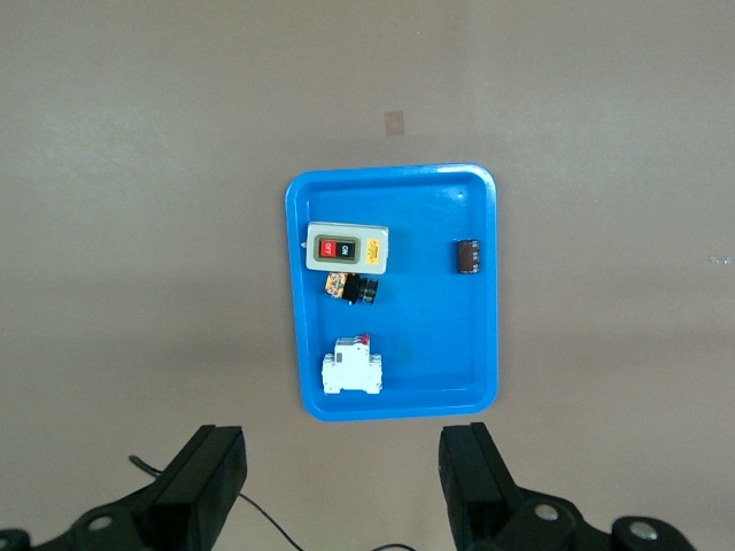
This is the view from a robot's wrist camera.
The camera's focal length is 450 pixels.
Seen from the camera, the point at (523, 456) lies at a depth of 64.9 cm.
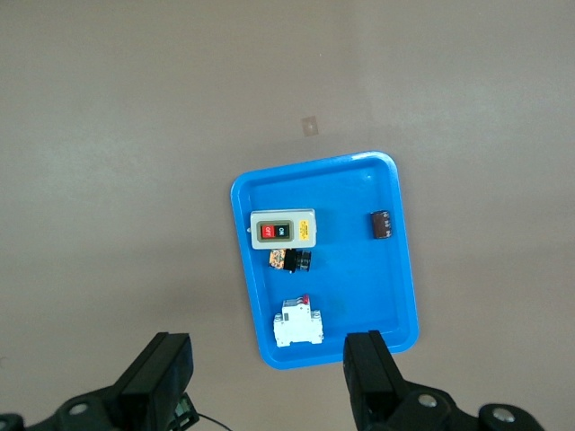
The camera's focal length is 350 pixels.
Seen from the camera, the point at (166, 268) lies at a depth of 59.7 cm.
